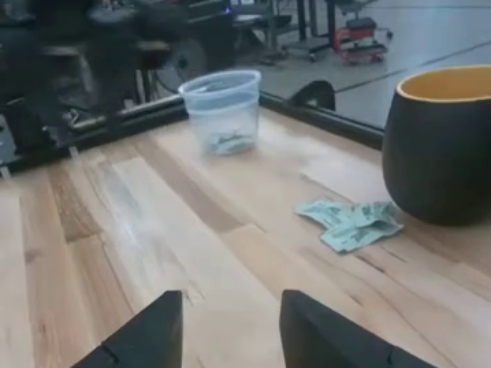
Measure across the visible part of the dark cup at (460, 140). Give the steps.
True span ≈ 12.6 cm
Edges: (460, 67), (460, 223)
Span in the image = 223 - 67 = 156 px
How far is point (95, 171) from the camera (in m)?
0.625
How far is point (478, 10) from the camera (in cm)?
426.7
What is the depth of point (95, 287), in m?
0.381
